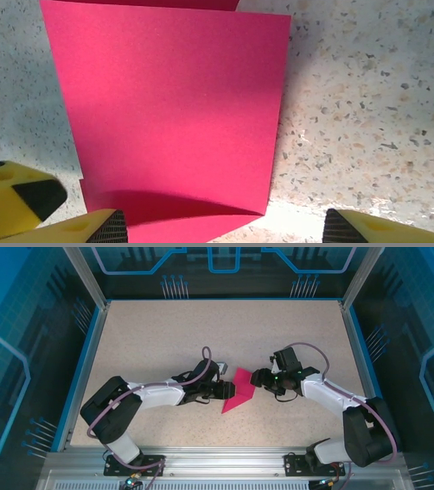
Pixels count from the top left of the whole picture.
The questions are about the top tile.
Prompt: Need to align with the paper at pixel (x=171, y=98): what's my horizontal and vertical correction? Use a full sentence.
Response: To center the paper at pixel (x=171, y=98) on the tool axis, the gripper moves 2.1 cm left and 1.2 cm up.

Prompt: Along the line the hand is pointing, how far ahead of the fingertips does the paper at pixel (x=171, y=98) lie? Use a full sentence.
Response: Only counting the approach direction, the paper at pixel (x=171, y=98) is forward of the fingertip plane by 5.5 cm.

